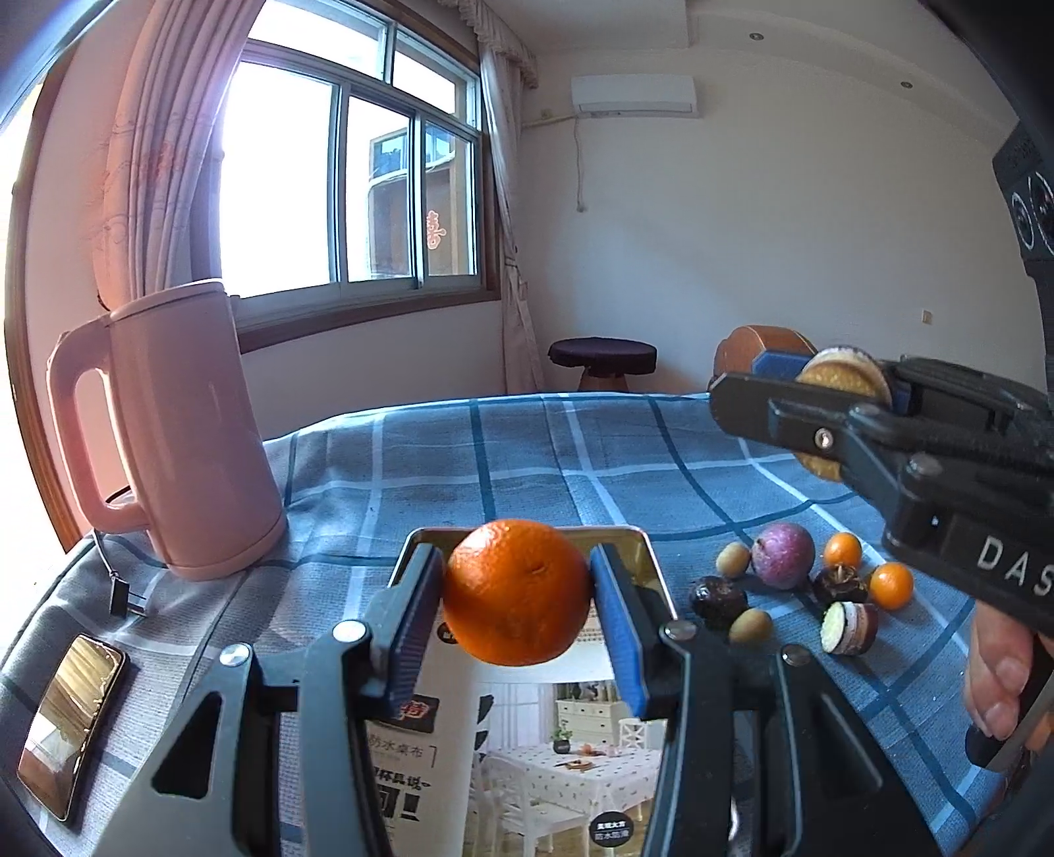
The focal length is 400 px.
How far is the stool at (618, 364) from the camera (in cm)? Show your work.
Actual size ≈ 55.0 cm
Endpoints: (553, 363), (655, 366)
Apparent size = √((655 − 553)² + (366 − 363)²) = 102 px
Depth = focal length × actual size / apparent size = 400 × 55.0 / 102 = 215.7 cm
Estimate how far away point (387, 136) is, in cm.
131.2
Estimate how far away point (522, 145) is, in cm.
213.2
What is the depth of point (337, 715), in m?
0.052
